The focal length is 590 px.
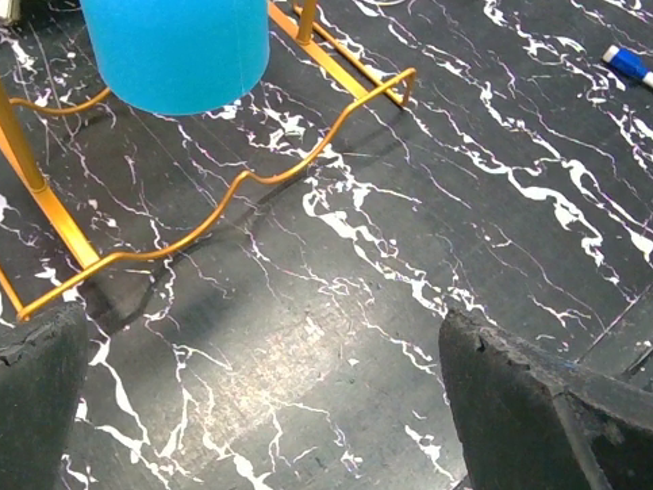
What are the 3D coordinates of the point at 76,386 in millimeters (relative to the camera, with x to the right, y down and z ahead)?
(-61, 34, 137)

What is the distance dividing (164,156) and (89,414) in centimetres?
20.0

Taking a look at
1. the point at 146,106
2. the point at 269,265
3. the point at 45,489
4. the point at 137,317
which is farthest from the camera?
the point at 269,265

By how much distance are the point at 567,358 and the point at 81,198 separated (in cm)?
36.4

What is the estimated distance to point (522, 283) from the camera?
17.33 inches

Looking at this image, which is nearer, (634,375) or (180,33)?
(180,33)

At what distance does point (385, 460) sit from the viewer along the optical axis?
1.199 feet

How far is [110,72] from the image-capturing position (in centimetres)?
24.3

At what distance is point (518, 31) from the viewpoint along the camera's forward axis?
22.50 inches

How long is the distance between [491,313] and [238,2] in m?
0.286

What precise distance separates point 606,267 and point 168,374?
0.330 m

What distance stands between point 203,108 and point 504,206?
0.292 m

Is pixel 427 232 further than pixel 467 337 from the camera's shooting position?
Yes

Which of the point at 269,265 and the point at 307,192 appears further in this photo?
the point at 307,192

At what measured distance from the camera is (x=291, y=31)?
50.8 centimetres

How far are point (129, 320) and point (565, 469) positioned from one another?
1.104ft

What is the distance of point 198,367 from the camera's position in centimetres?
37.3

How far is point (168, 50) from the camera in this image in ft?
0.743

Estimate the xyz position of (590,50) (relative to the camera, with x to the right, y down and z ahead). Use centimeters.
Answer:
(24.6, -18.3, 57.2)

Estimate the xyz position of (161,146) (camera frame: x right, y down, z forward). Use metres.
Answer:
(-0.130, -0.077, 0.450)

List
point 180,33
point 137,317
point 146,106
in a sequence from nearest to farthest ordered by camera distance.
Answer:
point 180,33 → point 146,106 → point 137,317

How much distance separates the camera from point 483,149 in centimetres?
49.6

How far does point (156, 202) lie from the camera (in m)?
0.426
